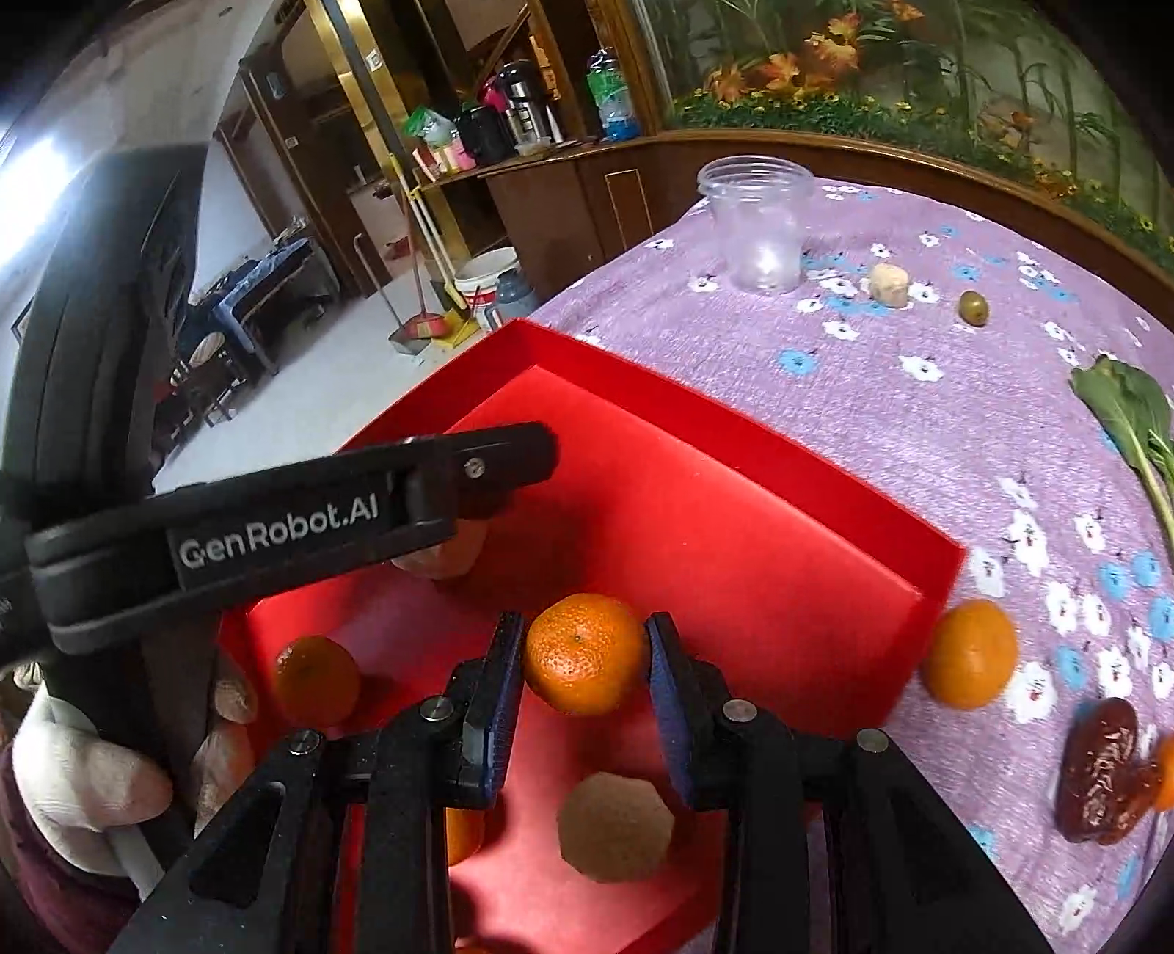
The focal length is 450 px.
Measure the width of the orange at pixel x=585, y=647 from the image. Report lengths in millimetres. 31
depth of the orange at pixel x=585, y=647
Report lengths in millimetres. 101
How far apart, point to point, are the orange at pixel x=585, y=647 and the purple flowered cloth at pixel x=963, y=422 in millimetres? 212
